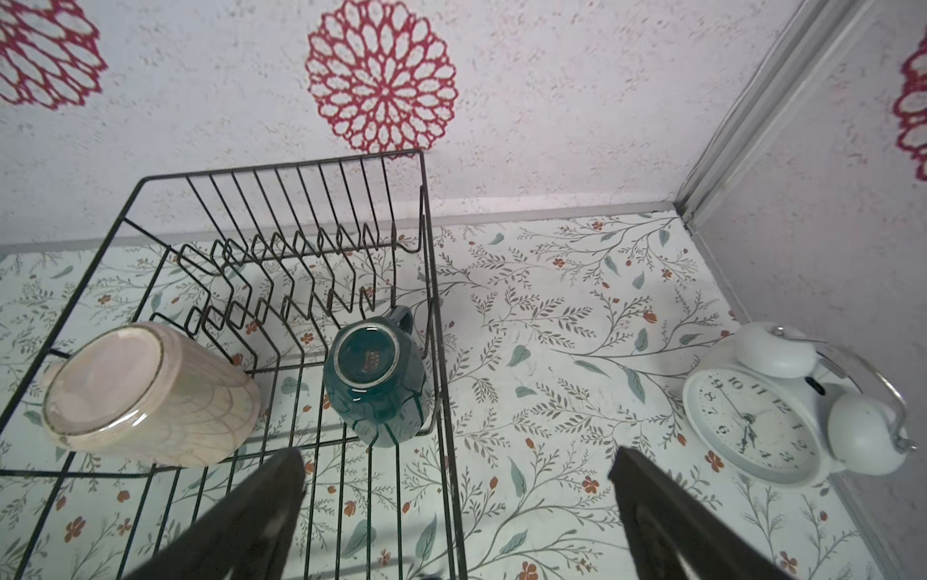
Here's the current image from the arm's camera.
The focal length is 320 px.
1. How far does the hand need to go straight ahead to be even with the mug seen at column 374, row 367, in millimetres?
Approx. 119 mm.
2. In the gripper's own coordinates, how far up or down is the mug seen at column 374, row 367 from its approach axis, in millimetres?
Down: 67 mm.
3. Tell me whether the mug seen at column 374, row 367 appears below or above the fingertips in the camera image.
Above.
